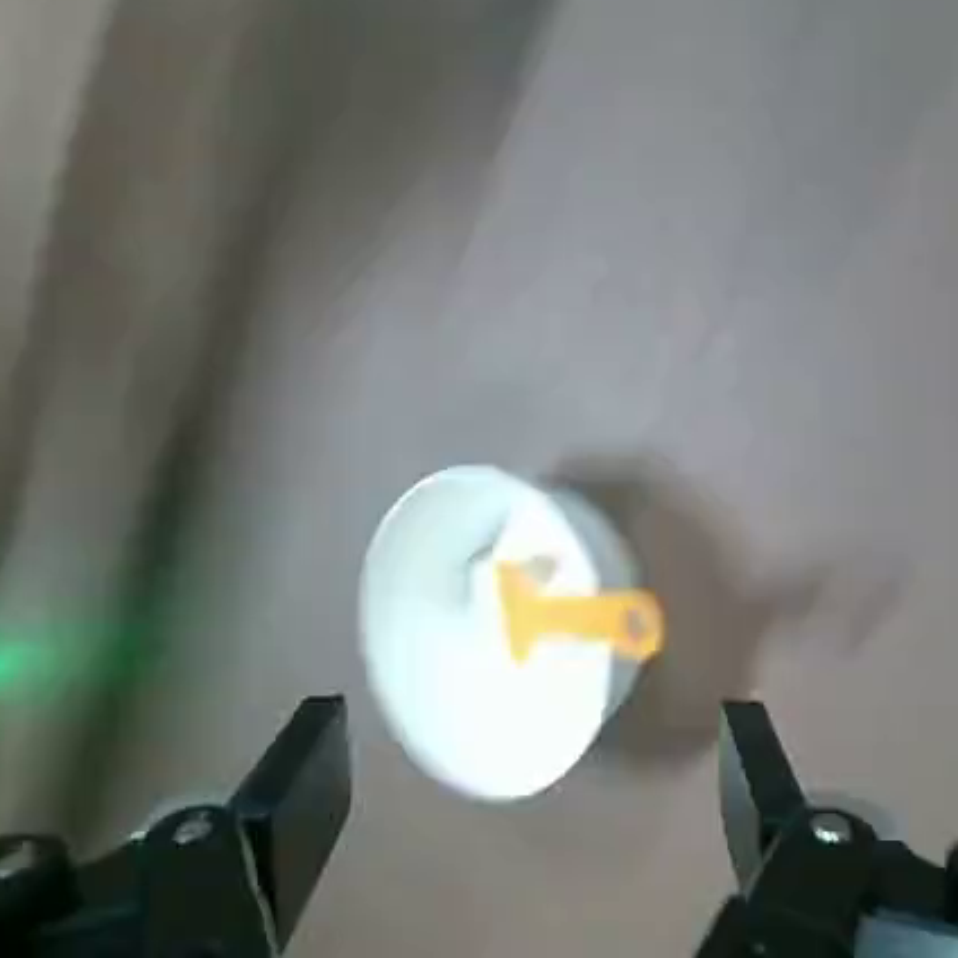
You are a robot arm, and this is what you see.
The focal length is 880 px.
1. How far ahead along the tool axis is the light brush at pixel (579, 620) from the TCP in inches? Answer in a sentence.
To be level with the light brush at pixel (579, 620), the gripper must still advance 5.5 inches.
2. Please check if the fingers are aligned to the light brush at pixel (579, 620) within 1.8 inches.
Yes
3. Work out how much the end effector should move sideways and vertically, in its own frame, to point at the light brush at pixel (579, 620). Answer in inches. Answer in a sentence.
It's 0.2 inches right and 1.2 inches down in the gripper's frame.
